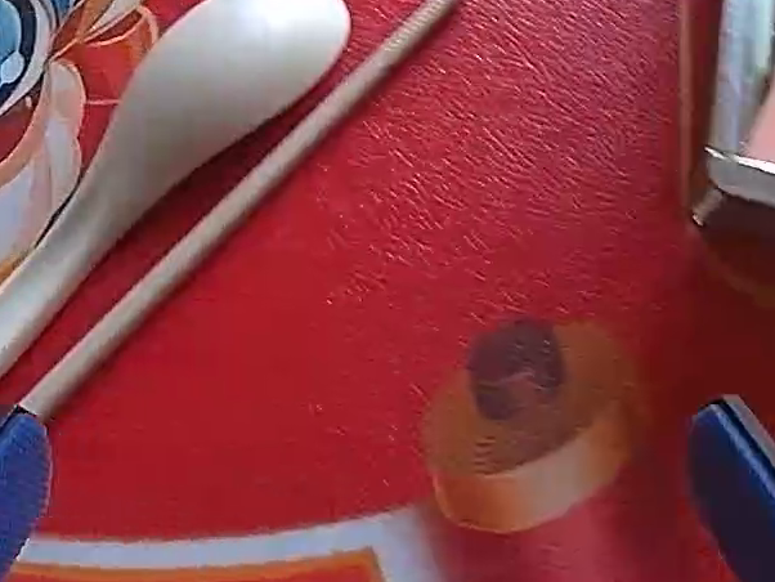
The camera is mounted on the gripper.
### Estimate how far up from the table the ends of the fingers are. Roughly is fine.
approximately 3 cm

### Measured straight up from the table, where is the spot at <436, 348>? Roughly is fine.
approximately 0 cm

